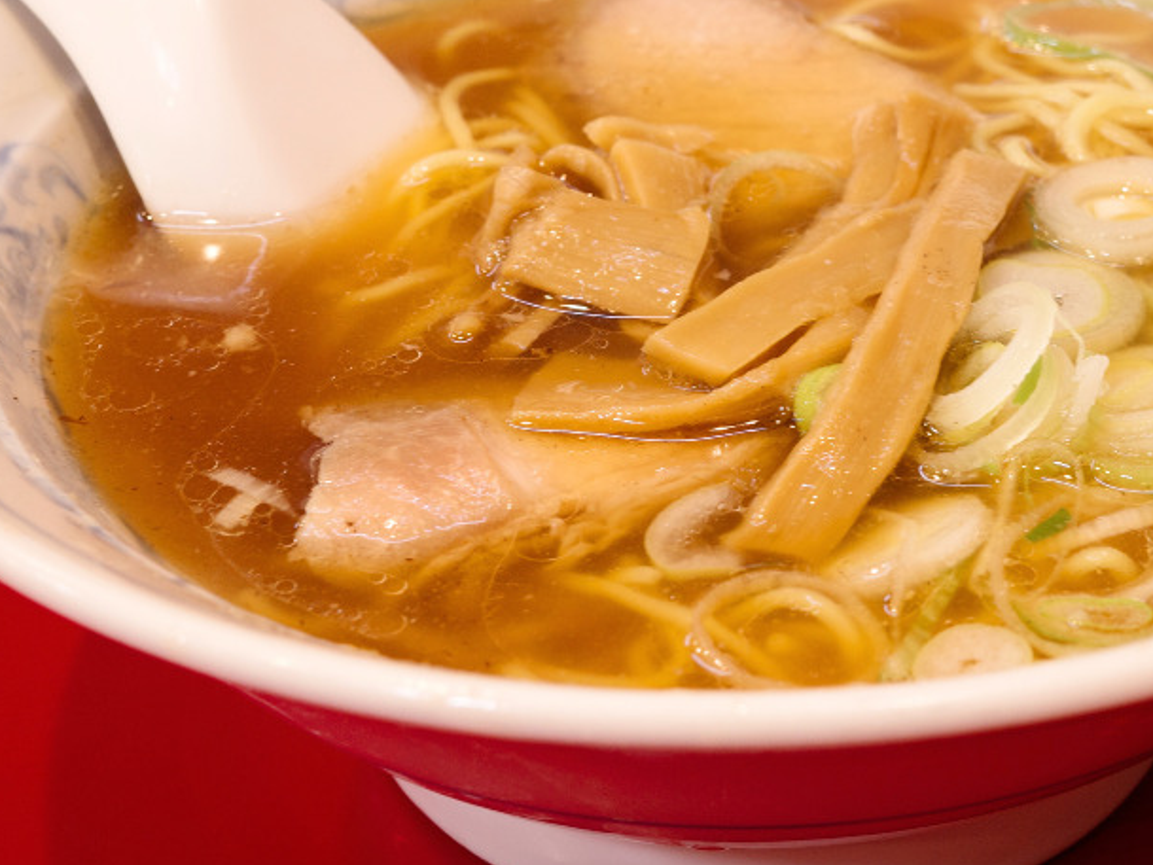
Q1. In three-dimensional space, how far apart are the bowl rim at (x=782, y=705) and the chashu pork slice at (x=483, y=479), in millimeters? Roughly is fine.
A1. About 83 mm apart.

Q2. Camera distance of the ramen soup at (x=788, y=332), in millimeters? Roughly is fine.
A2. About 315 mm from the camera.

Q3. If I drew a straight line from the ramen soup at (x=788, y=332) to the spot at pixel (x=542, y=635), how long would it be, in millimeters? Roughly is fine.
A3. Estimated: 51 mm.

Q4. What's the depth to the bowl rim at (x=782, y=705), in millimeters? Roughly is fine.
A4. The camera is 224 mm from the bowl rim at (x=782, y=705).

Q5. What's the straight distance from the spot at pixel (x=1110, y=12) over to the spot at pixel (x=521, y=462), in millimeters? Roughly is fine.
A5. ~127 mm

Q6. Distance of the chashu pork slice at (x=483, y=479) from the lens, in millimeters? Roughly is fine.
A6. Looks like 299 mm.

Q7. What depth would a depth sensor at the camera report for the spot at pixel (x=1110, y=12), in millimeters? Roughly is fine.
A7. It's 384 mm away.

